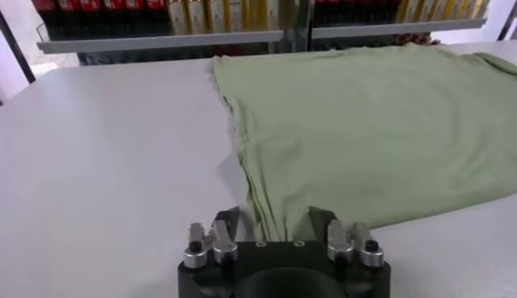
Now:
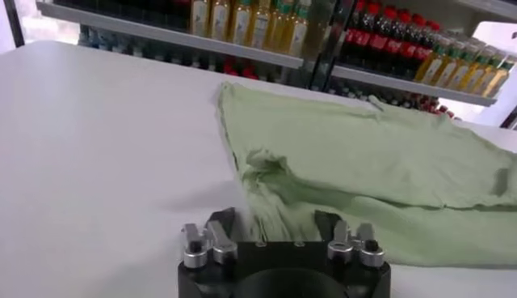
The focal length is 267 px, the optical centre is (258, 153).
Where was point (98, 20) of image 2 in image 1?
[91, 45]
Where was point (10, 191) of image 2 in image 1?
[69, 168]
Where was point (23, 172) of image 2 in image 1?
[72, 156]
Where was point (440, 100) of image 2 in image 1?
[432, 34]
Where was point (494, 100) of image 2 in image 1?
[485, 19]
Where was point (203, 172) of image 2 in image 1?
[199, 132]
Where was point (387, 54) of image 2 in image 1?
[362, 3]
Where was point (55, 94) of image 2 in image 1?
[77, 105]
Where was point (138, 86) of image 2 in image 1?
[137, 85]
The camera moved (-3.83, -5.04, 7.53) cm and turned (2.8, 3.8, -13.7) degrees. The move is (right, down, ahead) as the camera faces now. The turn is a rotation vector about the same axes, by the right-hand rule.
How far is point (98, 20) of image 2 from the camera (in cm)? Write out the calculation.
Same point in image 1: (91, 45)
Lens distortion: small
With the camera's turn undone = (91, 45) rotated by (-2.8, -3.8, 13.7) degrees = (100, 17)
Parallax in y = 17 - 20 = -3 px, too small to triangulate
Depth by eye ~ 86.1 cm
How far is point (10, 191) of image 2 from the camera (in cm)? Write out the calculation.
Same point in image 1: (69, 168)
Lens distortion: small
With the camera's turn undone = (69, 168) rotated by (-2.8, -3.8, 13.7) degrees = (42, 132)
Parallax in y = 132 - 191 = -59 px
Pixels from centre = 132 - 153 = -21 px
Depth = (focal length * move down - pixels from centre * move ahead) / parallax = (267 * (-5.04) - (-21) * 7.53) / (-59) = (-1345.68 - (-158.13)) / (-59) = -1187.55 / (-59) = 20.1 cm
